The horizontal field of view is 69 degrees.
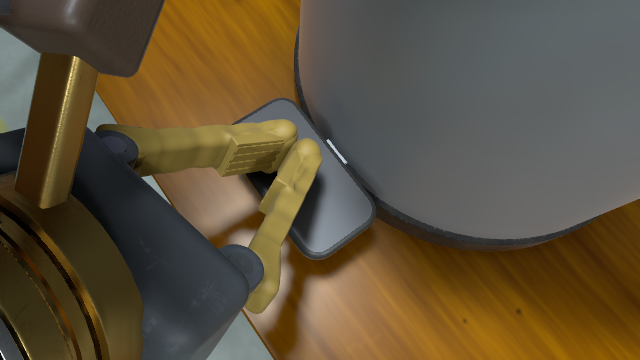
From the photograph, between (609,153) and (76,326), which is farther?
(609,153)

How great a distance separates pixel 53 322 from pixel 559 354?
0.920 feet

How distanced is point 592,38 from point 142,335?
0.446 feet

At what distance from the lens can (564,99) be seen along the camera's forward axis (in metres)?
0.136

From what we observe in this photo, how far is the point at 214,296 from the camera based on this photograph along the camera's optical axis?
0.425 ft

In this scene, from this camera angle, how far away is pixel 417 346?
0.276 meters

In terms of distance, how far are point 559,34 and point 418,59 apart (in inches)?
1.93

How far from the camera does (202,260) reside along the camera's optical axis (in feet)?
0.446

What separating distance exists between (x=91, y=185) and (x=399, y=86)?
0.369ft

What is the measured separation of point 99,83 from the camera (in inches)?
12.58

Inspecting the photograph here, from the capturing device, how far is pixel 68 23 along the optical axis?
0.285ft

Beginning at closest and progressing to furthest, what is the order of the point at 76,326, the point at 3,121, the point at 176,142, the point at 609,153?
the point at 76,326
the point at 609,153
the point at 176,142
the point at 3,121

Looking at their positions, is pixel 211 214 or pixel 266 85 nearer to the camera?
pixel 211 214

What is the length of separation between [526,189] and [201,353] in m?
0.143

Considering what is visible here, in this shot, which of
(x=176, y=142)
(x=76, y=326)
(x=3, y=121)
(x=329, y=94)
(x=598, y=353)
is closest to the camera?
(x=76, y=326)

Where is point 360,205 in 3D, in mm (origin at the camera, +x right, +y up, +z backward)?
(22, -14, -257)

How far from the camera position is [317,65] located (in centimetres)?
23.8

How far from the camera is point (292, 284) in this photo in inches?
11.16

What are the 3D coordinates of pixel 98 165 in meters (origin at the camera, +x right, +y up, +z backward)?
(-0.068, 0.004, -0.143)

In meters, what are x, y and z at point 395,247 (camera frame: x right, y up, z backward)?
(0.048, -0.043, -0.296)

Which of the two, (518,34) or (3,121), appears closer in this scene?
(518,34)

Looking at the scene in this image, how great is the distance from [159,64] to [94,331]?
0.828 feet

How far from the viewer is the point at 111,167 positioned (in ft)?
0.474
